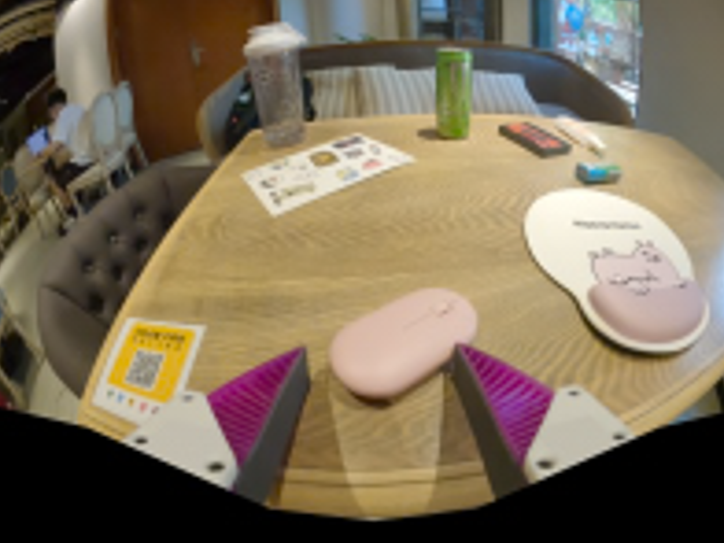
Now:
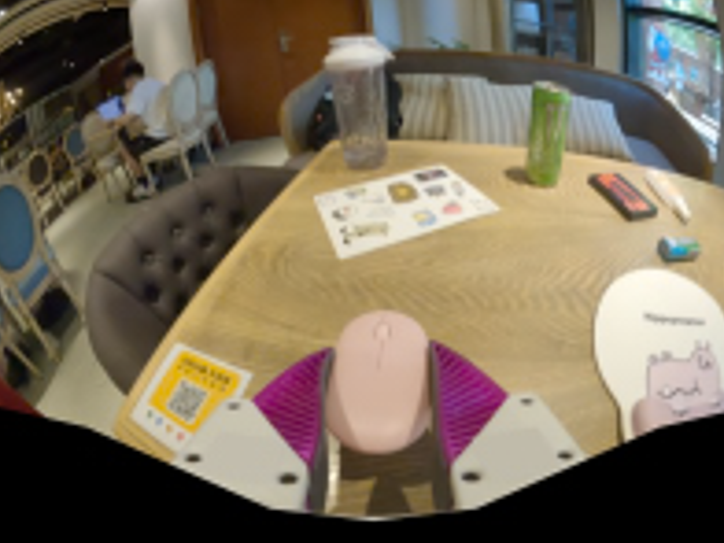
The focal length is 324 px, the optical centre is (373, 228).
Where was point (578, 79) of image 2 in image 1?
[485, 56]
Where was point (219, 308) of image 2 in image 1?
[165, 278]
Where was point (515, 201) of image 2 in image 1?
[429, 152]
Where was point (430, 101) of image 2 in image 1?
[340, 92]
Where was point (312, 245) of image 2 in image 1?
[245, 211]
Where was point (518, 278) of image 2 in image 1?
[443, 207]
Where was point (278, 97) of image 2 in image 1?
[193, 108]
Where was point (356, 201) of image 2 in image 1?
[281, 171]
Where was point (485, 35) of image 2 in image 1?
[392, 25]
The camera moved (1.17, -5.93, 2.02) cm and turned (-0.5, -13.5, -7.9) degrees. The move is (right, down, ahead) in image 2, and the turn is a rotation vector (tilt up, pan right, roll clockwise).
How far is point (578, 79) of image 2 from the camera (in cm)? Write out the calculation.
Match in image 1: (485, 56)
Lens distortion: too large to triangulate
Estimated depth ≈ 116.5 cm
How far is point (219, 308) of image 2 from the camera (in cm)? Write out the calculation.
Match in image 1: (165, 278)
Lens distortion: too large to triangulate
Estimated depth ≈ 30.2 cm
